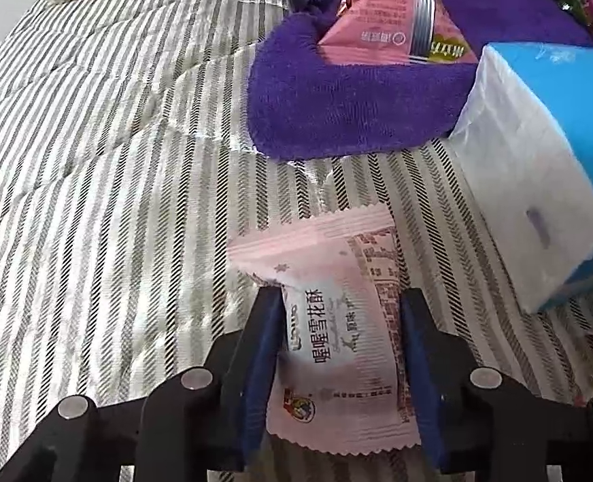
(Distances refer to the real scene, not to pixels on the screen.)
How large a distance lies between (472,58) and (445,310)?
0.118 metres

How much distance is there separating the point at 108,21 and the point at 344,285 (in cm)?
26.7

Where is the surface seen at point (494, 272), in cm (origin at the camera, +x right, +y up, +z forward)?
(7.0, -1.3, 13.8)

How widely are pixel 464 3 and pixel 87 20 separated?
28.1 centimetres

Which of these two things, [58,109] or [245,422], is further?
[58,109]

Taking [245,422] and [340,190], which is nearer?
[245,422]

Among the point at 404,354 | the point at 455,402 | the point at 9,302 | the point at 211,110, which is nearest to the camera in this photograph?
the point at 455,402

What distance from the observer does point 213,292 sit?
0.455 ft

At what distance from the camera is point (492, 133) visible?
135mm

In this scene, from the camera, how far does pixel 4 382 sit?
11.8 cm

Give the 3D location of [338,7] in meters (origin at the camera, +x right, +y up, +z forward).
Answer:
(0.024, 0.147, 0.234)

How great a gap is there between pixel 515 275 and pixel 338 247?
0.067 metres

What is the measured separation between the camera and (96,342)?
129mm

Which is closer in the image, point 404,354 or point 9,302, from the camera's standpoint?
point 404,354

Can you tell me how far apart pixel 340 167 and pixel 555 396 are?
11.9cm

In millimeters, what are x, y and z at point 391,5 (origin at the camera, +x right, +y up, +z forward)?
(39, 99, 153)

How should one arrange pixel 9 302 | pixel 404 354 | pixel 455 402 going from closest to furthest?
1. pixel 455 402
2. pixel 404 354
3. pixel 9 302

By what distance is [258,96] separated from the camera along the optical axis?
0.514 ft

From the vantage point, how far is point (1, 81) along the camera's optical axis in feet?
0.725

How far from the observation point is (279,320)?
0.111 meters

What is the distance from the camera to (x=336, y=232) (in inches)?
4.59

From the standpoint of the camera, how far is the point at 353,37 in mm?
156

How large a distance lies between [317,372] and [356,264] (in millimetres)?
32
